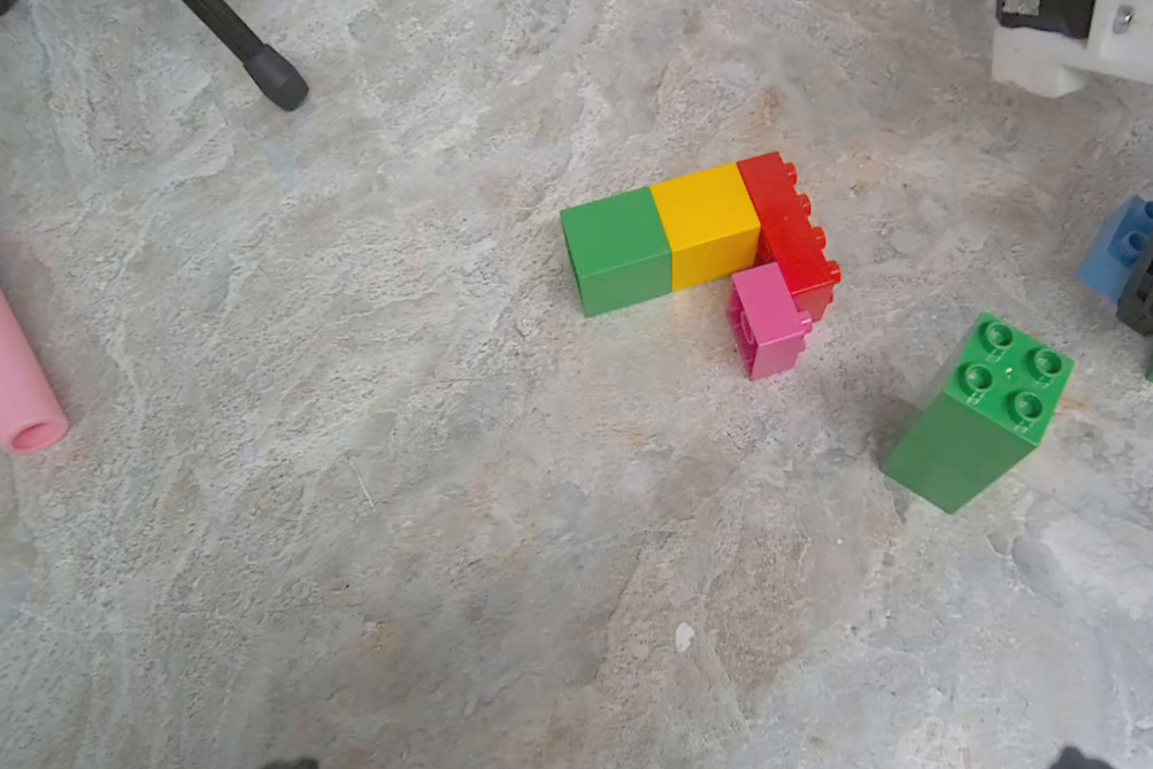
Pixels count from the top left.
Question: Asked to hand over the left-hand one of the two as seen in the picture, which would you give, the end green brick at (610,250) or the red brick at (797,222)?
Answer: the end green brick

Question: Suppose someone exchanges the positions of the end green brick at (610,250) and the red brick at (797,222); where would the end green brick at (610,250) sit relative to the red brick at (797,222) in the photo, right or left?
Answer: right

